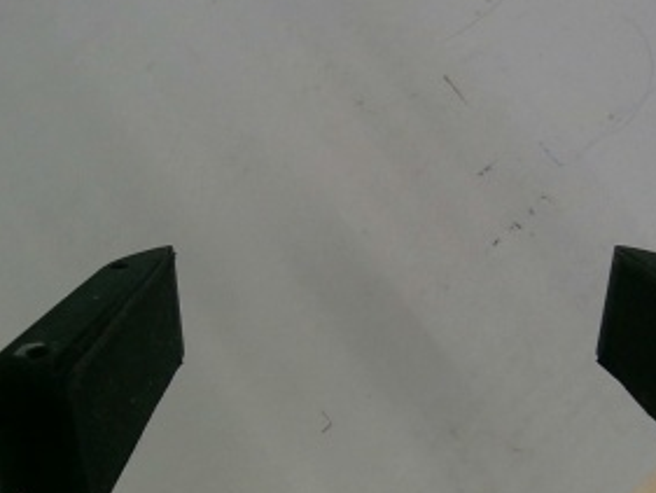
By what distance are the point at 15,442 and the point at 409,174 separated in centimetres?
18.1

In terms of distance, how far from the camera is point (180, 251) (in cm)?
22.1

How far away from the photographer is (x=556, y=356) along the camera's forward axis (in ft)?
0.693

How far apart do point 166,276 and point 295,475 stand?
0.496ft

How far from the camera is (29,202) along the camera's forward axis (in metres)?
0.225

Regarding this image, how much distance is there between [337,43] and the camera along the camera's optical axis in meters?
0.226

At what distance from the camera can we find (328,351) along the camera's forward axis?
21.5 centimetres

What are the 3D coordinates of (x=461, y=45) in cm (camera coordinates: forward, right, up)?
(22.4, 5.9, 9.0)

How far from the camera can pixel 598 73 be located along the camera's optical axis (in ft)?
0.723

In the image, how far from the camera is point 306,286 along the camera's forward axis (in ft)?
0.713

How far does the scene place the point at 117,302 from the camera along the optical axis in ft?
0.251

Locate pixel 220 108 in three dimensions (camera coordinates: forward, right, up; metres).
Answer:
(0.225, -0.047, 0.061)

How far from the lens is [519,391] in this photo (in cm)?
21.1

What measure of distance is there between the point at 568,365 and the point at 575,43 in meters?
0.142

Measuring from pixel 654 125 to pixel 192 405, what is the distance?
0.234 meters

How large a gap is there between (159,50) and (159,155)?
4.8 centimetres

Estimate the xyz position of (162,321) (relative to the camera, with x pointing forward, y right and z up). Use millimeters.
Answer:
(90, -29, -13)

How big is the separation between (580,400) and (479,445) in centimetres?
4.6
